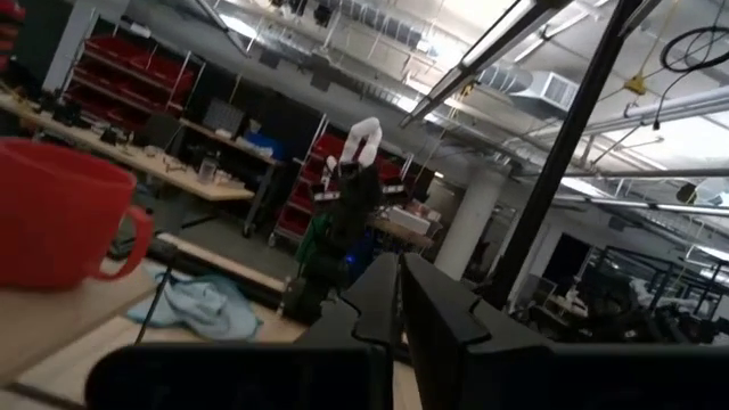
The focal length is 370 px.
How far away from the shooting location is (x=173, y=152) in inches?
132.94

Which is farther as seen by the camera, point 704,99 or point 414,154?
point 414,154

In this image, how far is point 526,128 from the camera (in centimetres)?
475.0

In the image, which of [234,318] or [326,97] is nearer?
[234,318]

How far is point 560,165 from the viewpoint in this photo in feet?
2.491

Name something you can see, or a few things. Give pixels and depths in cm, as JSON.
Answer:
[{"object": "red mug", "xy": [51, 211], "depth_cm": 24.4}]

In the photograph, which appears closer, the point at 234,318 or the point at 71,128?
the point at 234,318

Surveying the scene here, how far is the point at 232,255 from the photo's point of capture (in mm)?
3553

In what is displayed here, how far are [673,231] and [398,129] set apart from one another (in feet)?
13.138

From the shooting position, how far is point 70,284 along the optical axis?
27.7 cm

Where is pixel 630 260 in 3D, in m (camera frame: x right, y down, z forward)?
(3.626, 0.709, 5.031)

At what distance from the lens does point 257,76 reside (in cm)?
451.5

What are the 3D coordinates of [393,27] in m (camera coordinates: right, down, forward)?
(0.273, -1.884, 3.824)

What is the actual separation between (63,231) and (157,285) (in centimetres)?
11.7

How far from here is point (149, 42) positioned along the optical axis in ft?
13.811

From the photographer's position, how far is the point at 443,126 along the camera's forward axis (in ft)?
16.324

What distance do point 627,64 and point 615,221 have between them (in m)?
2.879
